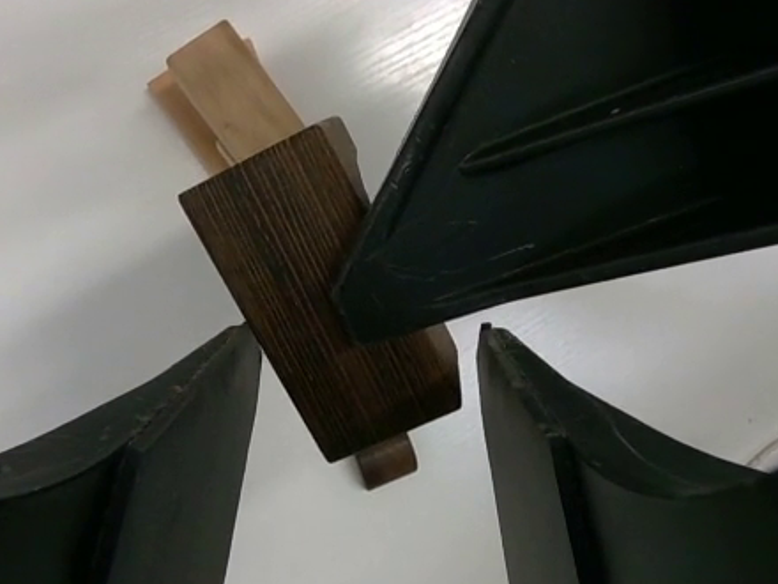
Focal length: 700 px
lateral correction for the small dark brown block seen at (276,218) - Left: 0.015 m
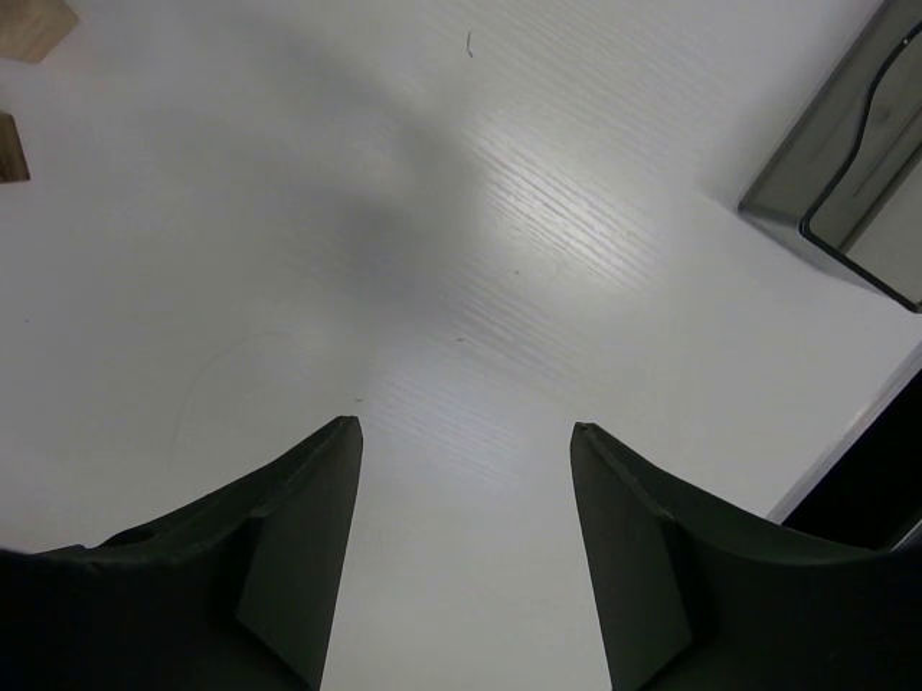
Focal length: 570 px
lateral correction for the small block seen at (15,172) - Left: 0.209 m
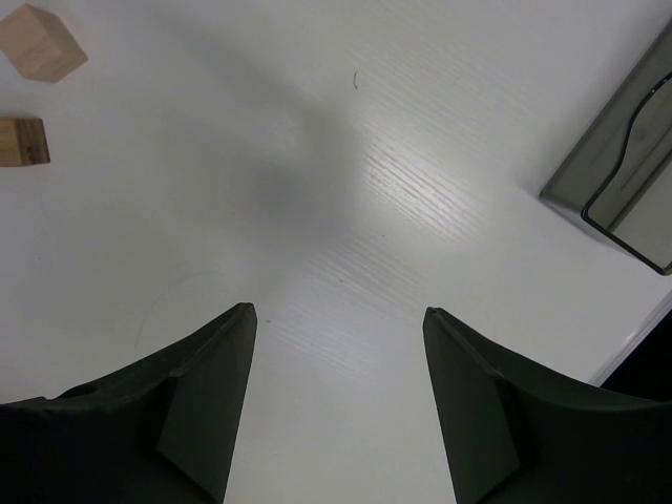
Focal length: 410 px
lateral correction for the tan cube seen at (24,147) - Left: 0.201 m
